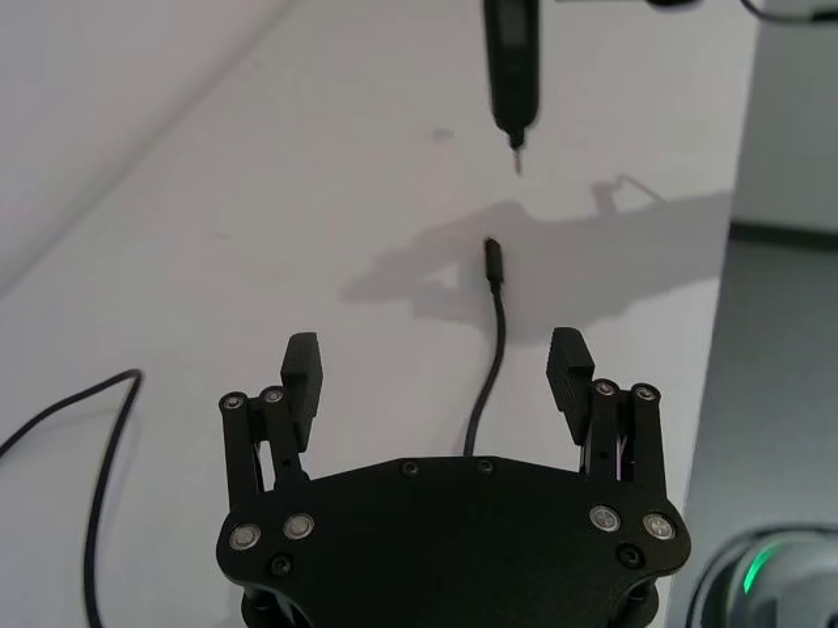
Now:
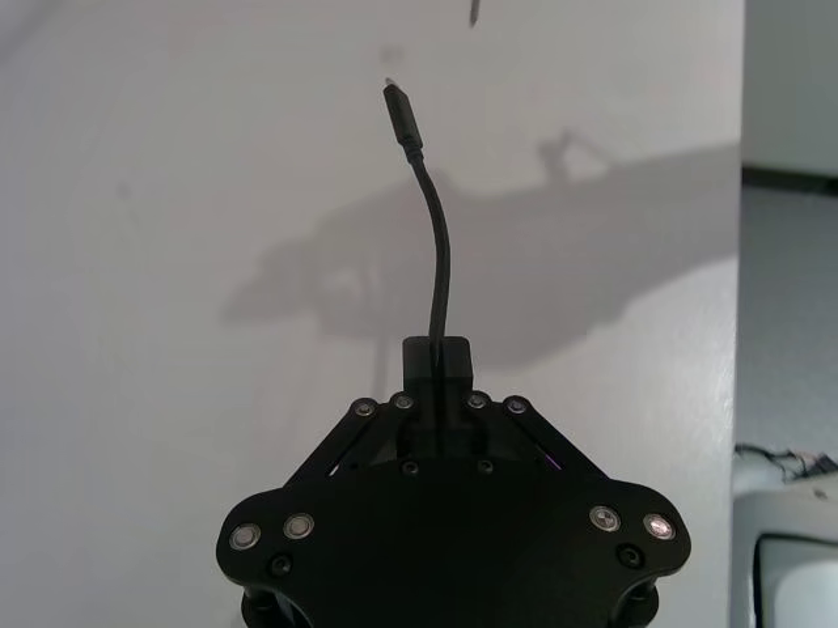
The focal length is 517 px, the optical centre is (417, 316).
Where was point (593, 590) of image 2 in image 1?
on the gripper
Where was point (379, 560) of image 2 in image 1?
on the gripper
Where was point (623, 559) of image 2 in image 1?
on the gripper
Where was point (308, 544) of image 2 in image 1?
on the gripper
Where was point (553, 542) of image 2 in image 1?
on the gripper
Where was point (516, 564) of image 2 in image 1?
on the gripper
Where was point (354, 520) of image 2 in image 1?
on the gripper
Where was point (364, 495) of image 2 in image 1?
on the gripper
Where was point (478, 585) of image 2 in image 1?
on the gripper
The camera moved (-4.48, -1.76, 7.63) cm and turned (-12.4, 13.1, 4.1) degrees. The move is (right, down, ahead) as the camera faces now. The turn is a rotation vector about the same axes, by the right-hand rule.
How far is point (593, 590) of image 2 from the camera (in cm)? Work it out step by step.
Match in image 1: it moves with the camera, so can't triangulate
Depth by eye: about 9.9 cm
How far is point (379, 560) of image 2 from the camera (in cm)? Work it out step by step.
Match in image 1: it moves with the camera, so can't triangulate
Depth by eye: about 10.6 cm
